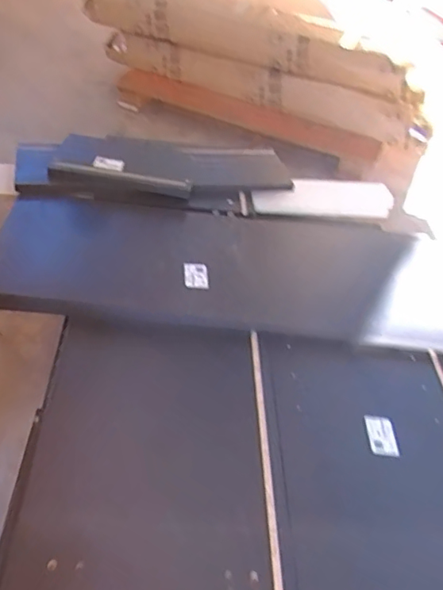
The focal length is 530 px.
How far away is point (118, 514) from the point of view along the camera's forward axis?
0.659 metres

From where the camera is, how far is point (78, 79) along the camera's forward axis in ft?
6.599

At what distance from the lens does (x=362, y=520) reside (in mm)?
707

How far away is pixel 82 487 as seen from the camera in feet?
2.220

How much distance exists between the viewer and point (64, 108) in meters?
2.014

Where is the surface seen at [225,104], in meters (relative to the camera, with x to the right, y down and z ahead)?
(0.013, -0.672, 1.874)

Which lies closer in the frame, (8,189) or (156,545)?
(156,545)

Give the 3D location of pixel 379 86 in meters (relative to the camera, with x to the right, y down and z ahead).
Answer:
(0.503, -0.669, 1.743)

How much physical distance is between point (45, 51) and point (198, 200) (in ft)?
4.466

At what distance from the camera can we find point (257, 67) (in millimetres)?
1787

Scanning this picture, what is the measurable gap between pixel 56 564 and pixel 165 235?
61.5 cm

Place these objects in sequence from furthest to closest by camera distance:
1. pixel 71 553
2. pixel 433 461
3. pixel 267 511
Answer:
pixel 433 461 → pixel 267 511 → pixel 71 553

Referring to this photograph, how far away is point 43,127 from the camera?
6.582 ft

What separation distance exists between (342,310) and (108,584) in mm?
587

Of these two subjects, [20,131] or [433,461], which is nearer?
[433,461]

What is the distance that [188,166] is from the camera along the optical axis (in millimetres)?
1205

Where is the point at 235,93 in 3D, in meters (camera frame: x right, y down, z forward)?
(0.046, -0.705, 1.859)

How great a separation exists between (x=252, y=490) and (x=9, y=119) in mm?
1823

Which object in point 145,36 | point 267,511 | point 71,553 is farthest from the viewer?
point 145,36

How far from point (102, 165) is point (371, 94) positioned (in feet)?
3.544

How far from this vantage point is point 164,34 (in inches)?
69.91

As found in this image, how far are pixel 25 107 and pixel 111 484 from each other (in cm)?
177.6

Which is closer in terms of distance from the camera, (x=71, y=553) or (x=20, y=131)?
(x=71, y=553)
